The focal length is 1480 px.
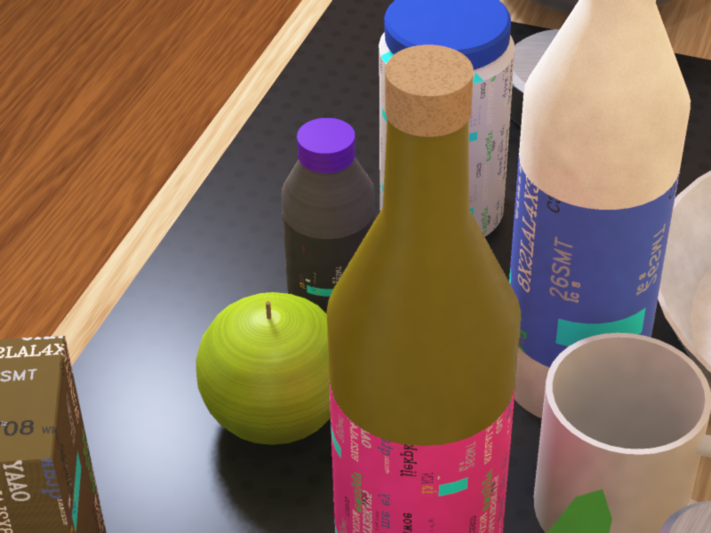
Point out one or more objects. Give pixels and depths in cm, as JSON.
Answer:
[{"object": "bottle", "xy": [423, 329], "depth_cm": 54.7}]

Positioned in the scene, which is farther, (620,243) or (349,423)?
(620,243)

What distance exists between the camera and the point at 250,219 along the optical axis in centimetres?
90.8

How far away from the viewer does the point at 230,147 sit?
961mm

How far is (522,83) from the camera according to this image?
0.951 metres

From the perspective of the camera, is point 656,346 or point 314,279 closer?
point 656,346

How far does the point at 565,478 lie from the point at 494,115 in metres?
0.228

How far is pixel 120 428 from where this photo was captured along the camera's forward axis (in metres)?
0.786

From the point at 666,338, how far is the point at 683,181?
140 millimetres

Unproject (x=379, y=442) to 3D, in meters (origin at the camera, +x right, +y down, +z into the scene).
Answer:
(0.010, 0.069, 0.584)

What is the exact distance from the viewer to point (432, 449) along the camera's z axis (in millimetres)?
580

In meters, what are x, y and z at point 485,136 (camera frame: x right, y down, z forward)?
(0.073, -0.073, 0.830)

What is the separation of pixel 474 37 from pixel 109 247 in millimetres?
1168

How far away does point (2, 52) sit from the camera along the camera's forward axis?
222.3 cm

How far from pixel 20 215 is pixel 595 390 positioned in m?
1.339

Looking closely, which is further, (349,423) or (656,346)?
(656,346)

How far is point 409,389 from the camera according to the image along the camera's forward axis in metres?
0.557

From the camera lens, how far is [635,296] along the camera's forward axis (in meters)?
0.725
